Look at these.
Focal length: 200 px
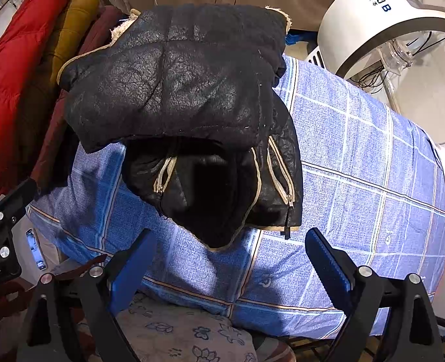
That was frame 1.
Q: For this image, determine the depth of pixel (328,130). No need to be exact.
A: 400 mm
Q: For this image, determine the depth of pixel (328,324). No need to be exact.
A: 362 mm
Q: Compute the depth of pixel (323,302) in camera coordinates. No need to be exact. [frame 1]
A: 358 mm
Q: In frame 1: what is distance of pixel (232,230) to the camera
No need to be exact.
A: 360 mm
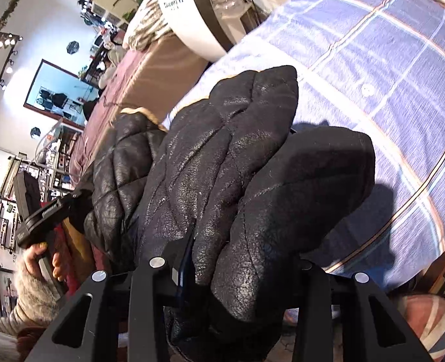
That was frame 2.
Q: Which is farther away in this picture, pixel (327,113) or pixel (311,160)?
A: Pixel (327,113)
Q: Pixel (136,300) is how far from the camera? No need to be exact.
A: 60 mm
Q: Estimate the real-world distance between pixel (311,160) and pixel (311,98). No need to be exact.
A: 310 mm
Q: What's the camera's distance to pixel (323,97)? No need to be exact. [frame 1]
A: 405 mm
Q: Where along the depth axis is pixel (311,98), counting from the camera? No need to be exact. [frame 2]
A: 333 mm
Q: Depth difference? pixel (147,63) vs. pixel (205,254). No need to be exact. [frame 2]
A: 926 mm
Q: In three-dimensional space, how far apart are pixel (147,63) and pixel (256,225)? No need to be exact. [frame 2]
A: 1289 mm
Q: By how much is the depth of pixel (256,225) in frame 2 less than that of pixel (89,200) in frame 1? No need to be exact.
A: 278 mm
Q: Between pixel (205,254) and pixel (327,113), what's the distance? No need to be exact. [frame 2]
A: 335 mm
